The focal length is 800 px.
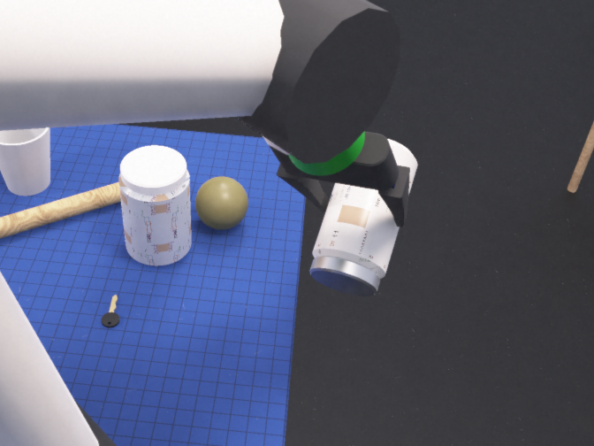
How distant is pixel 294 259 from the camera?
986 mm

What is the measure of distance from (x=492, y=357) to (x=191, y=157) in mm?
1159

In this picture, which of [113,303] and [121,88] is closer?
[121,88]

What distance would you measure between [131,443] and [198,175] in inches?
16.35

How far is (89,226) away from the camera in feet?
3.294

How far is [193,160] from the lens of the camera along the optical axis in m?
1.112

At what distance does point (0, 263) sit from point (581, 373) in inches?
59.12

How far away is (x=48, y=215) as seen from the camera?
985mm

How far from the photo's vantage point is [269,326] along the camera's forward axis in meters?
0.907

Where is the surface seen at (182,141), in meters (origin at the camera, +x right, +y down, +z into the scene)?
(-0.164, -0.117, 1.142)

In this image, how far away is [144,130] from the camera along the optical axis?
3.788 ft

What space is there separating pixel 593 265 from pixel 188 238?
160.8 cm

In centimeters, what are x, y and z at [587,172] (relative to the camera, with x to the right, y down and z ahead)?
(92.0, -16.1, 255.8)

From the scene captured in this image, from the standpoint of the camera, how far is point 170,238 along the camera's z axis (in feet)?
3.052

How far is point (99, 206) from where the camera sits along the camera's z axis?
1.017 m

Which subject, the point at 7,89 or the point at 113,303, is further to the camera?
the point at 113,303

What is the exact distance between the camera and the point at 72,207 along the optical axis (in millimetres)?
997

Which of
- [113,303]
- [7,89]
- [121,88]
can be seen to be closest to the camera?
[7,89]

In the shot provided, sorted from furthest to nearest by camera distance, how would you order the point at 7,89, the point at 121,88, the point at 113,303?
the point at 113,303 > the point at 121,88 > the point at 7,89

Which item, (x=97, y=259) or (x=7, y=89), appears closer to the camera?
(x=7, y=89)

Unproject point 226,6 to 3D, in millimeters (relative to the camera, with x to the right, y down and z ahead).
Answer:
(-38, -118, 437)

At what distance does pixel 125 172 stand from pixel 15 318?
17.96 inches

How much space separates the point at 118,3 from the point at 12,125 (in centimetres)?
7.6
